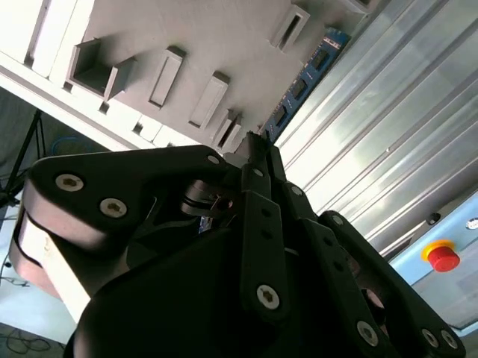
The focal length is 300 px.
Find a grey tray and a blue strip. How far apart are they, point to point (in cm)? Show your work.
Grey tray: at (223, 37), depth ≈ 26.4 cm
Blue strip: at (305, 78), depth ≈ 15.2 cm
Gap in the image plane ≈ 8.8 cm
Depth gap = 26.4 − 15.2 = 11.2 cm
Total distance = √(gap in the image plane² + depth gap²) = √(8.8² + 11.2²) = 14.2 cm
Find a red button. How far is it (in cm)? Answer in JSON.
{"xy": [443, 258], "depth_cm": 32.2}
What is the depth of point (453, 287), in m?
0.397
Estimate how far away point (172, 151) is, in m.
0.109
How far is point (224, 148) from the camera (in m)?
0.322
